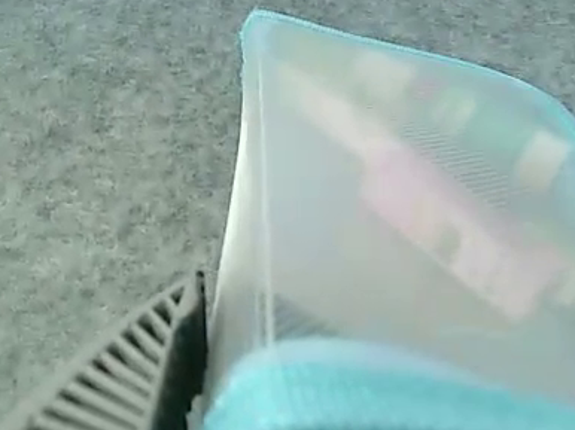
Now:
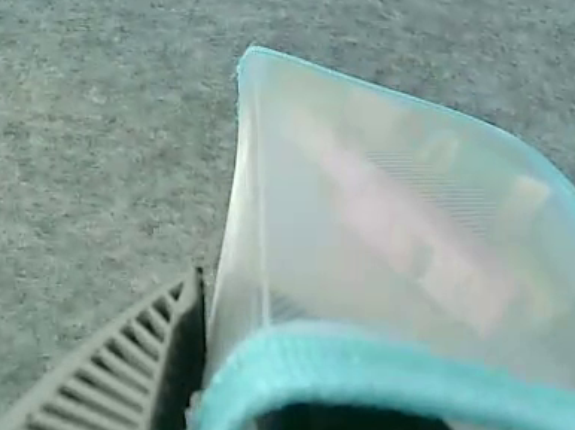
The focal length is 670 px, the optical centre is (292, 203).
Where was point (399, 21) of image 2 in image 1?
out of view
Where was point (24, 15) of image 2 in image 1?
out of view
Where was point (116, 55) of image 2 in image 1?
out of view
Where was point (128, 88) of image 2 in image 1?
[8, 72]
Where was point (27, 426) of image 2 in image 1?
on the gripper
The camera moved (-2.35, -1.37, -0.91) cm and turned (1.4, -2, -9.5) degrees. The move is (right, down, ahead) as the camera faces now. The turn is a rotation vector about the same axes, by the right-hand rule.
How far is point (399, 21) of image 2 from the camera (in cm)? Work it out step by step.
In image 1: out of view, so can't triangulate
Depth ≈ 30.7 cm
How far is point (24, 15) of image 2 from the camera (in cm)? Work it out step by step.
In image 1: out of view, so can't triangulate
Depth ≈ 28.2 cm
